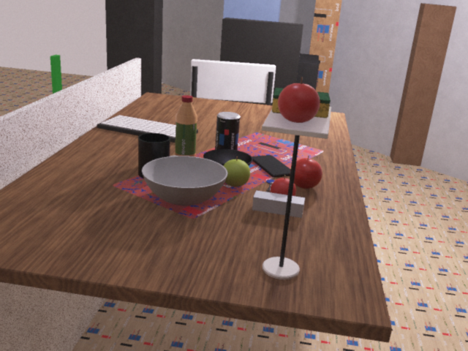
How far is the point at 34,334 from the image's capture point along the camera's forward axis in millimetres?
1441

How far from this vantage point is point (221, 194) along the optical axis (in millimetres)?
1190

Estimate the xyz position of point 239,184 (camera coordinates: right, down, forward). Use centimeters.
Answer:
(1.3, 2.2, 121.7)

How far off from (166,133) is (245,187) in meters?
0.423

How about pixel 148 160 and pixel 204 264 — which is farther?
pixel 148 160

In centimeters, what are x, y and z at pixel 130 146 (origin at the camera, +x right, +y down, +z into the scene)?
(-30.6, -8.5, 146.4)

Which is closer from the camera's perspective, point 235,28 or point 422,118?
point 235,28

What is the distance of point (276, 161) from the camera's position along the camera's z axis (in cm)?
141.0

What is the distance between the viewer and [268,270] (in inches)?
34.74

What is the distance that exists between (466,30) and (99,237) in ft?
10.455

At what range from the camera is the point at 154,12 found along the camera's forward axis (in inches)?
112.37

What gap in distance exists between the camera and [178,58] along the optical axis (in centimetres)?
557.9

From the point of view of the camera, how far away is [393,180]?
3457 mm

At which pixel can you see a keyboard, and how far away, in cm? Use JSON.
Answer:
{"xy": [137, 126], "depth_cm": 159.2}

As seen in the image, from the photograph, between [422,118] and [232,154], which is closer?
[232,154]

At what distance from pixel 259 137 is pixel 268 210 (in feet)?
1.817

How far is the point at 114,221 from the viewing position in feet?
3.370

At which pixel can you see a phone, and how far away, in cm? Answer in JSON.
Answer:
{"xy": [272, 166], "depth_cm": 137.0}

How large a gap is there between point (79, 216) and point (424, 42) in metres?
3.099
